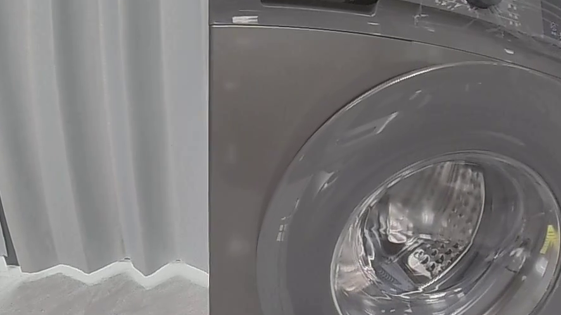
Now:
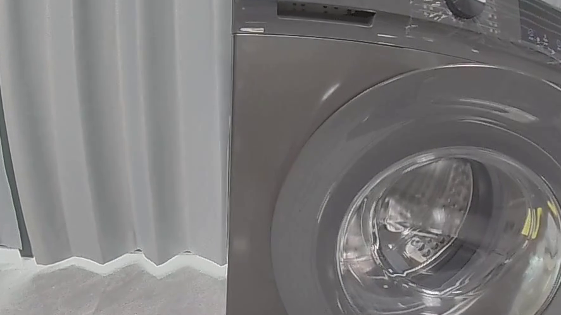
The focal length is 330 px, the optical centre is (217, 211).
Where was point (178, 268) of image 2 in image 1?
[167, 278]
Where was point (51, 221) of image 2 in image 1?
[35, 227]
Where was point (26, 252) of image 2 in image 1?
[11, 259]
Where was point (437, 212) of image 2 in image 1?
[441, 221]
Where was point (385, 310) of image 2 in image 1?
out of view
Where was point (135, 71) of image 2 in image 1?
[119, 71]
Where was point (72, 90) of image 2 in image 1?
[53, 92]
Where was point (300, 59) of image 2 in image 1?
[290, 54]
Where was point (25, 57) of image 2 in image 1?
[5, 58]
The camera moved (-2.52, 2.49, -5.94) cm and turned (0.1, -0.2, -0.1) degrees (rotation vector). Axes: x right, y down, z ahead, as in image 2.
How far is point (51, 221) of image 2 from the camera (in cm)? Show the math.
In image 1: (35, 227)
Lens distortion: too large to triangulate
Depth ≈ 111.0 cm
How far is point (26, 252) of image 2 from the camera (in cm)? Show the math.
In image 1: (11, 259)
Lens distortion: too large to triangulate
Depth ≈ 120.3 cm
